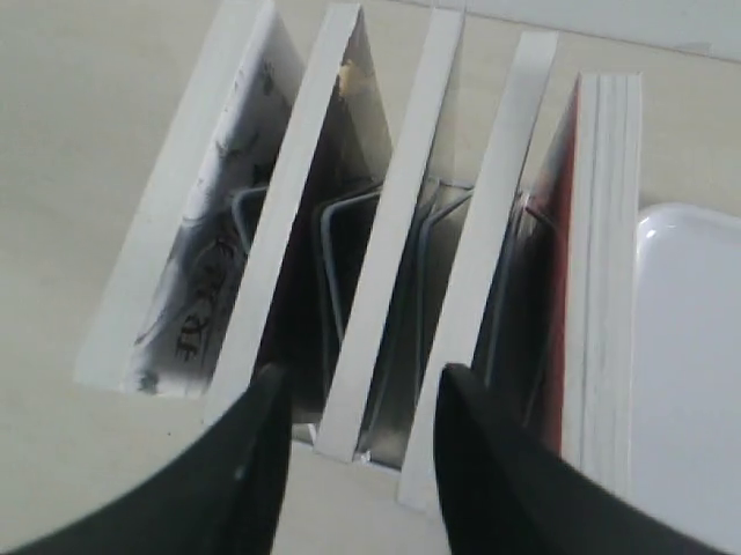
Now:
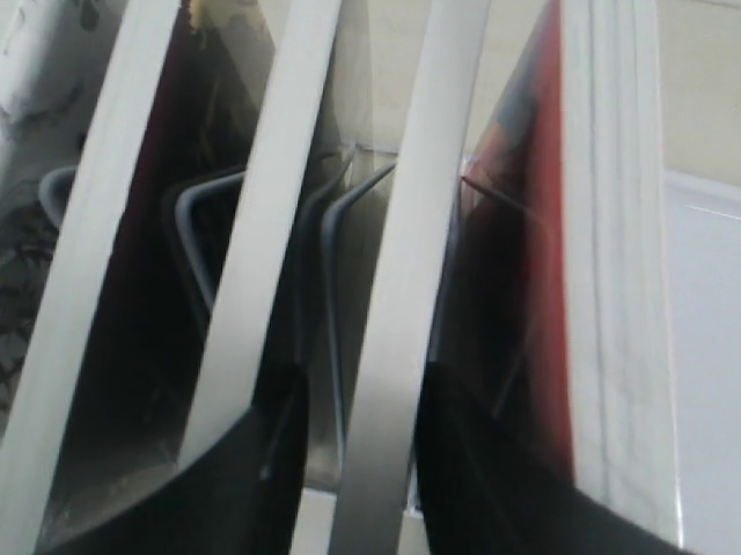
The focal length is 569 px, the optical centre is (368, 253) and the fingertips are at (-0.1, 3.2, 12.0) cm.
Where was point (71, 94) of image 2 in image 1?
[253, 138]
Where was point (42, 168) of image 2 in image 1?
[234, 187]
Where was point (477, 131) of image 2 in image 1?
[534, 172]
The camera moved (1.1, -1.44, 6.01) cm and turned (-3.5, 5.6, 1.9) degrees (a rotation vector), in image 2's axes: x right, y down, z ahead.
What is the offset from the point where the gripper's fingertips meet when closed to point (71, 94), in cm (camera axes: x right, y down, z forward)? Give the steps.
Match in image 1: (253, 138)
Lens distortion: small
With the camera's turn undone = (253, 138) rotated by (3.5, -5.6, -1.9) degrees = (187, 103)
Disparity in x = 187 − 71 = 116 px
Pixels from centre = 187 − 368 = -181 px
Depth = (focal length × move right − pixels from centre × move ahead) ÷ disparity = (569 × 1.1 − (-181) × 6.01) ÷ 116 = (625.9 − (-1087.81)) ÷ 116 = 1713.71 ÷ 116 = 14.8 cm
Right of the camera = (x − centre x) × depth ÷ focal length = (71 − 368) × 14.8 ÷ 569 = -7.7 cm
Down from the camera = (y − centre y) × depth ÷ focal length = (94 − 253) × 14.8 ÷ 569 = -4.1 cm
Offset = (right, down, depth) − fingertips = (-7.7, -4.1, 14.8) − (-0.1, 3.2, 12.0) = (-7.6, -7.3, 2.8) cm
Would the fingertips close on that exact spot? no
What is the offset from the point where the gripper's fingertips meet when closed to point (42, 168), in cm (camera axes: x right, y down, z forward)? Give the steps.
Match in image 1: (234, 187)
Lens distortion: small
With the camera's turn undone = (234, 187) rotated by (3.5, -5.6, -1.9) degrees = (169, 155)
Disparity in x = 169 − 42 = 127 px
Pixels from centre = 169 − 368 = -199 px
Depth = (focal length × move right − pixels from centre × move ahead) ÷ disparity = (569 × 1.1 − (-199) × 6.01) ÷ 127 = (625.9 − (-1195.99)) ÷ 127 = 1821.89 ÷ 127 = 14.3 cm
Right of the camera ≈ -8.0 cm
Down from the camera ≈ -2.1 cm
Offset = (right, down, depth) − fingertips = (-8.0, -2.1, 14.3) − (-0.1, 3.2, 12.0) = (-7.9, -5.3, 2.3) cm
Would the fingertips close on that exact spot? no
